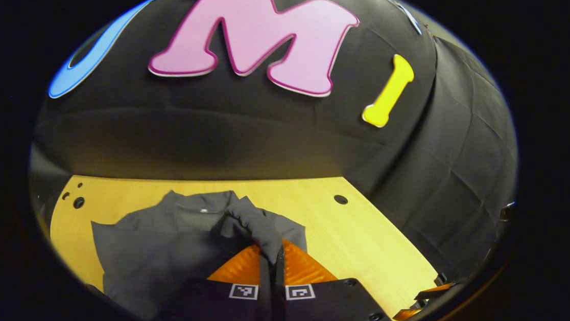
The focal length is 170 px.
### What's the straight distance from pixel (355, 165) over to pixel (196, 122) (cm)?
57.2

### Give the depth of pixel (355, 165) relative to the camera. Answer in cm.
61.3

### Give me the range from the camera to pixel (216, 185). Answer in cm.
43.0

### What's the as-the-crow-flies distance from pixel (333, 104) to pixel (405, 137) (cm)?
47.2

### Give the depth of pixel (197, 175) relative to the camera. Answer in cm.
39.2

